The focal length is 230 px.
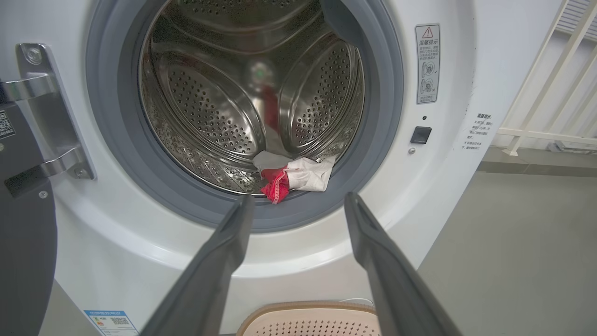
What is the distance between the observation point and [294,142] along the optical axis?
2.127ft

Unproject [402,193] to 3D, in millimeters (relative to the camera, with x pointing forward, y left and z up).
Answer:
(328, -151, -43)

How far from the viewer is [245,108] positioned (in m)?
0.604

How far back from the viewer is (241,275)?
13.81 inches

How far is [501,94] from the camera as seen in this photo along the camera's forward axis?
249 mm

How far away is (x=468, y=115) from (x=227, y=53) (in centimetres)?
48.8

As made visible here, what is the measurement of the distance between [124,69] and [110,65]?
0.014 m

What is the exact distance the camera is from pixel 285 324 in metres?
0.410

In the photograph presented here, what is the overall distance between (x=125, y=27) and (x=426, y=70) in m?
0.295

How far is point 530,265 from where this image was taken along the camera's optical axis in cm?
70.2

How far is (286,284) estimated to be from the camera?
1.231 ft

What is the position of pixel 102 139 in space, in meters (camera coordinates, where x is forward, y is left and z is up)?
(0.232, 0.210, 0.026)

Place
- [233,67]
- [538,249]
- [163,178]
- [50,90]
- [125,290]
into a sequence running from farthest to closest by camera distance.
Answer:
[538,249], [233,67], [125,290], [163,178], [50,90]

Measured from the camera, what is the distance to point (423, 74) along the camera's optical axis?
9.64 inches

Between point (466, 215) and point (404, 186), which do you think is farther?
point (466, 215)

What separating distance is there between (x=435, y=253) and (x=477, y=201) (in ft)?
1.568

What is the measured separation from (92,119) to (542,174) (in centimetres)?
191.3

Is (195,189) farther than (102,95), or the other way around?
(195,189)

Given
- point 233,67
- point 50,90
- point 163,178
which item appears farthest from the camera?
point 233,67

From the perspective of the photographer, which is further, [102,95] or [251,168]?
[251,168]

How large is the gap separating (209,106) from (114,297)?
43.1 centimetres

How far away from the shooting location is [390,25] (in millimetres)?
213

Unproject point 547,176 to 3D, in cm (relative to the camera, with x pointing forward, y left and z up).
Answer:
(121.8, -141.9, -6.9)
